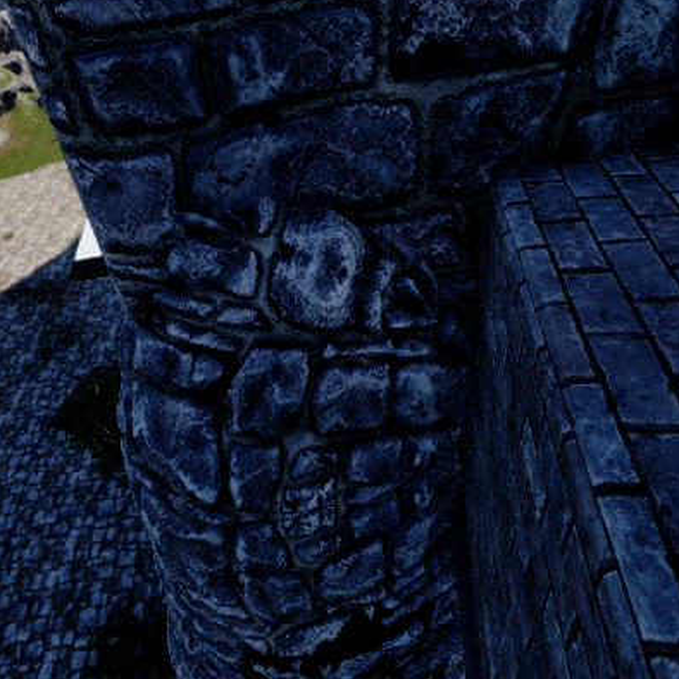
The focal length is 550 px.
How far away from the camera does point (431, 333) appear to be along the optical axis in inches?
134

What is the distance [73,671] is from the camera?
10715mm

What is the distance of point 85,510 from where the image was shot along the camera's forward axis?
13.4 metres

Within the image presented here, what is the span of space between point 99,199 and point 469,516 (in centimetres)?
301

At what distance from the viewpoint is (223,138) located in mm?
2470

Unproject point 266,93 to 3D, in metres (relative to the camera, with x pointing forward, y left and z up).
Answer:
(2.39, 0.34, 1.09)

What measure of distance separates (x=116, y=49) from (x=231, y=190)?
30.9 inches

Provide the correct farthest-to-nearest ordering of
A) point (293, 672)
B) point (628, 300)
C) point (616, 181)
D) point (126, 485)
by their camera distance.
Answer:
point (126, 485), point (293, 672), point (616, 181), point (628, 300)

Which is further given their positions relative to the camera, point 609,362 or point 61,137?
point 61,137

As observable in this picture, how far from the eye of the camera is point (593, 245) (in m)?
2.33

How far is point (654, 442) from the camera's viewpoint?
1.60m

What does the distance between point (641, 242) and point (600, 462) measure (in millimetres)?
1153

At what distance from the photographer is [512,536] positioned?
2442 millimetres

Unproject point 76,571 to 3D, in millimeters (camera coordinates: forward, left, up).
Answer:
(12262, 6113, -5351)

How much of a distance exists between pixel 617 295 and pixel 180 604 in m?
3.88

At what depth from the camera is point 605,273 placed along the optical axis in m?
2.18

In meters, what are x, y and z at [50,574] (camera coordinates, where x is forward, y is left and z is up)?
(12.17, 6.70, -5.43)

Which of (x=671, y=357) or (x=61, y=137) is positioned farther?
(x=61, y=137)

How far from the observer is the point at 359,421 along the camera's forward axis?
3.26 m

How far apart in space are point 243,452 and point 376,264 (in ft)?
4.12

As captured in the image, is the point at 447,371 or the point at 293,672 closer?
the point at 447,371

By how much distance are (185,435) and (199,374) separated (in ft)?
1.39

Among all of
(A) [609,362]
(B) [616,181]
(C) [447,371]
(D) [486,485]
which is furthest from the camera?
(C) [447,371]
